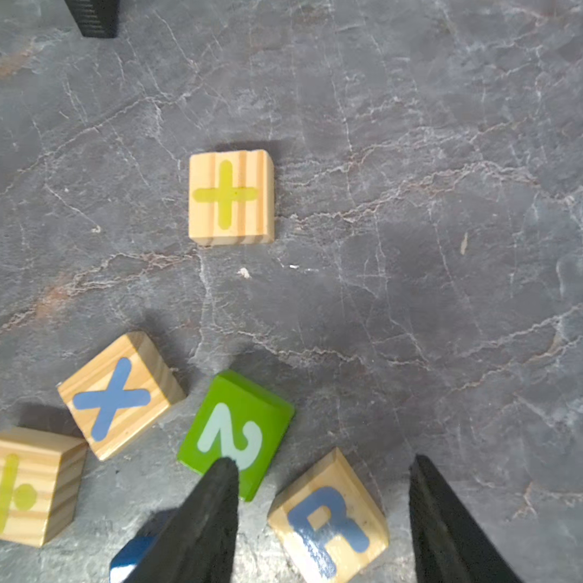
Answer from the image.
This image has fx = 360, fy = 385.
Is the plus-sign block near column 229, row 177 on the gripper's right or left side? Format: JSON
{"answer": "left"}
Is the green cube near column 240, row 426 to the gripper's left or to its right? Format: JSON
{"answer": "left"}
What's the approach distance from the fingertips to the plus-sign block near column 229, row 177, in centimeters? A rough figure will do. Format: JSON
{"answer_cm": 7}
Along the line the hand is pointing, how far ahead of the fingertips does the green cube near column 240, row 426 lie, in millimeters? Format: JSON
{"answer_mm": 26}
